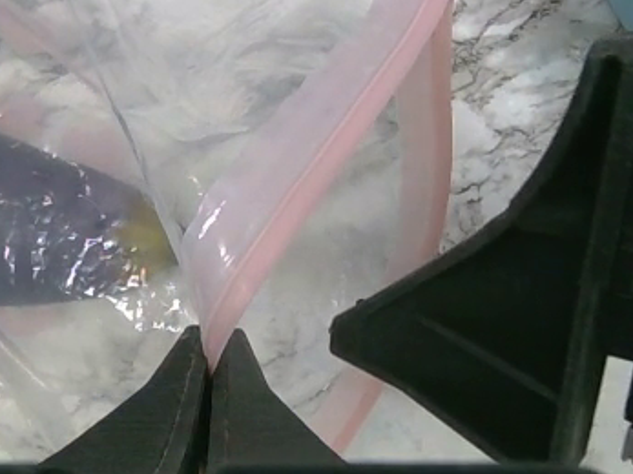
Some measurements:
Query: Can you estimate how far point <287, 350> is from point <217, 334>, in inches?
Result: 7.9
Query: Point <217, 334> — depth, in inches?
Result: 4.9
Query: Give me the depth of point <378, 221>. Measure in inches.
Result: 12.9
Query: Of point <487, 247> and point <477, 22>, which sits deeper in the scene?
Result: point <477, 22>
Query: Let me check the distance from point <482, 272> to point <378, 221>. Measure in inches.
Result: 5.9
